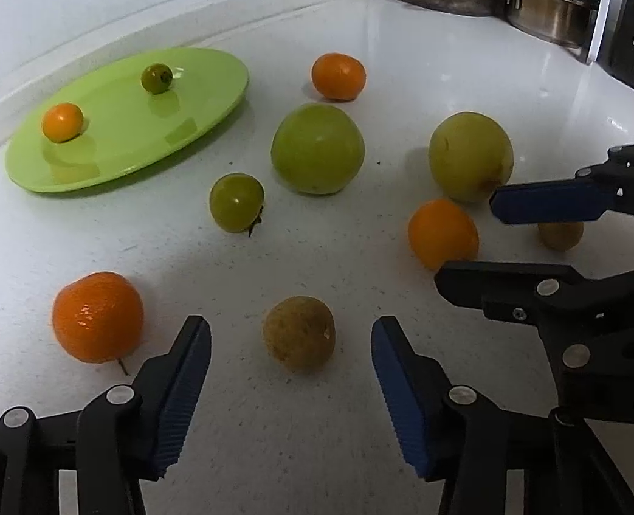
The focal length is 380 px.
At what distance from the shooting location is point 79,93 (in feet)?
0.95

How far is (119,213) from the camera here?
20.3cm

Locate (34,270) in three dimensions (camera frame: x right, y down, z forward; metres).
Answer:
(-0.167, 0.011, 0.176)

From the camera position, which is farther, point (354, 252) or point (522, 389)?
point (354, 252)

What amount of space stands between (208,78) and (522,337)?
0.30 metres

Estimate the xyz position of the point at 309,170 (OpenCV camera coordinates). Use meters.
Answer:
(-0.004, -0.043, 0.183)

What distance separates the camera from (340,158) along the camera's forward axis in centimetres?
18.3

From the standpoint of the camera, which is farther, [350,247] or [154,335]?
[350,247]

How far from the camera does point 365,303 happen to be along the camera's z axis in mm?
167

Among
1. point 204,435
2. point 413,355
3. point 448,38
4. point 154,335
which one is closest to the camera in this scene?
point 413,355

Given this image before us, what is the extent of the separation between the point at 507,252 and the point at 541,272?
0.09 metres

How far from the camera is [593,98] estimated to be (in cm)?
31.1

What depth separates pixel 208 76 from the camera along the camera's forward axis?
0.29 m

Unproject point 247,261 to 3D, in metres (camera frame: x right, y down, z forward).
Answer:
(-0.034, 0.002, 0.181)

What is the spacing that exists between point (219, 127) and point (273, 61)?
131 millimetres

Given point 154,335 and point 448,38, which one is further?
point 448,38

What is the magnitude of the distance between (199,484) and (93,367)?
0.07m

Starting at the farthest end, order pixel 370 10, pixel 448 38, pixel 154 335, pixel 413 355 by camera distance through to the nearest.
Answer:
1. pixel 370 10
2. pixel 448 38
3. pixel 154 335
4. pixel 413 355

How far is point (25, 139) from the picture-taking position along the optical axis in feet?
0.78

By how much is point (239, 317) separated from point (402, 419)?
9.5 cm

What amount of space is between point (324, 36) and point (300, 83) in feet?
0.45

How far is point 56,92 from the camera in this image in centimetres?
29.3

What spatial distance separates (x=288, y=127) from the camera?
0.594 ft
